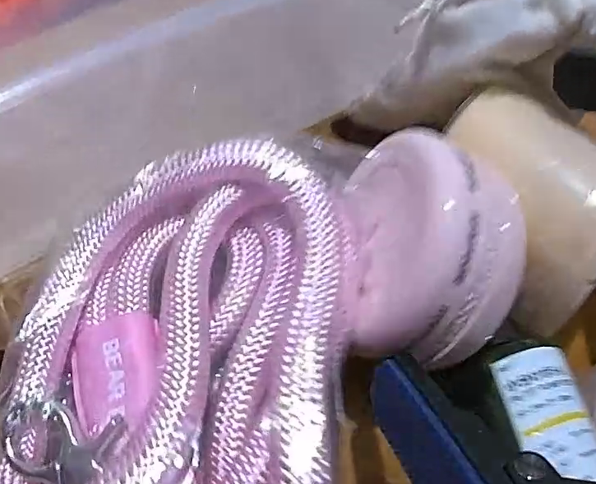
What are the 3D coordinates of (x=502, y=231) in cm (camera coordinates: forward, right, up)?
(11.4, 4.9, 0.2)

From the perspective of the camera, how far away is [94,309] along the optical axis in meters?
0.111

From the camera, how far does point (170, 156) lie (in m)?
0.134

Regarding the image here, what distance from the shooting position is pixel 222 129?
0.153 metres

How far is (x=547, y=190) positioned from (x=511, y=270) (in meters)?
0.035

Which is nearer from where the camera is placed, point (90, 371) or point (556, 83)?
point (90, 371)

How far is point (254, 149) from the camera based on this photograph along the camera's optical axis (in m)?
0.129

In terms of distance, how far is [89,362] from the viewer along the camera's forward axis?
0.333ft

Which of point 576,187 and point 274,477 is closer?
point 274,477

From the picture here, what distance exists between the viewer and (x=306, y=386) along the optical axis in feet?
0.316

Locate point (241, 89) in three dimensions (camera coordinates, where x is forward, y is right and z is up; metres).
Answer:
(0.142, -0.015, 0.044)

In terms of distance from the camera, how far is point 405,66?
0.548ft

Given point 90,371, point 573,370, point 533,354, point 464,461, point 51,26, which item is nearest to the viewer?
point 464,461

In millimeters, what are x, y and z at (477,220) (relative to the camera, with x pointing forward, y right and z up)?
(111, 42, 4)

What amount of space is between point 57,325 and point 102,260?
0.068 feet

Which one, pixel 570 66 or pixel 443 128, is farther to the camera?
pixel 443 128

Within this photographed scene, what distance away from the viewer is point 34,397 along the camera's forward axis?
0.096 m

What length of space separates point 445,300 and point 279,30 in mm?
81

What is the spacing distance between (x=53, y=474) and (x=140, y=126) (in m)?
0.088

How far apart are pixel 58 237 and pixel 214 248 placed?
2.16 inches

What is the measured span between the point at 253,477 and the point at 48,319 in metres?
0.061

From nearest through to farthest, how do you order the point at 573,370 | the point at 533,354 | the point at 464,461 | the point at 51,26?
the point at 464,461 → the point at 533,354 → the point at 573,370 → the point at 51,26

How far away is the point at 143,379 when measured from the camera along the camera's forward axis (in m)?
0.099
